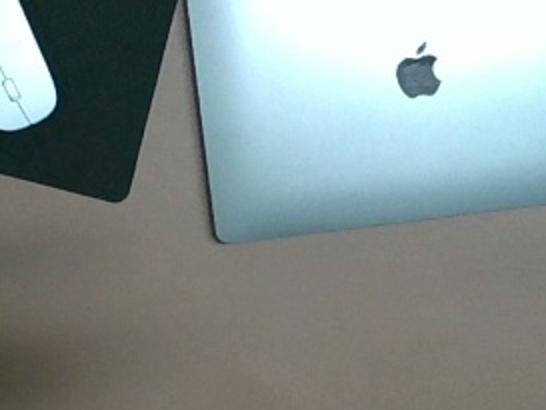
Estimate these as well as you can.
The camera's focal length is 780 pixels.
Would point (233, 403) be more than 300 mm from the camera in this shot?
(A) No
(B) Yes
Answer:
B
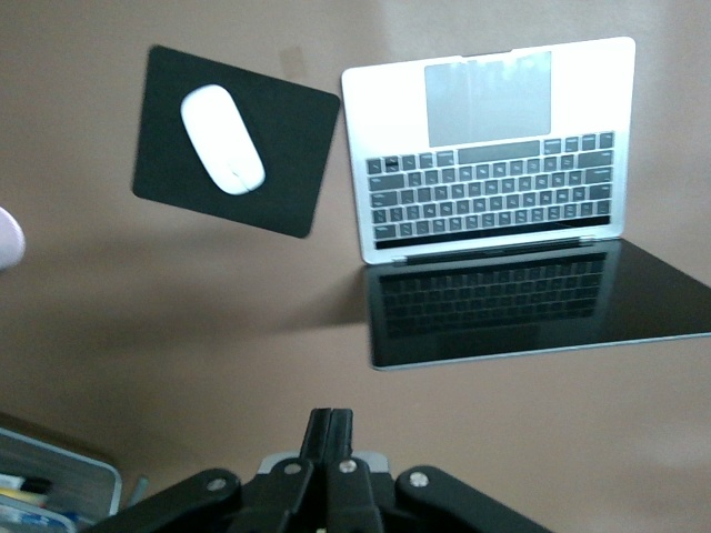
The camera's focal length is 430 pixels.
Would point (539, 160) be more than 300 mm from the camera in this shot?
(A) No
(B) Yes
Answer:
B
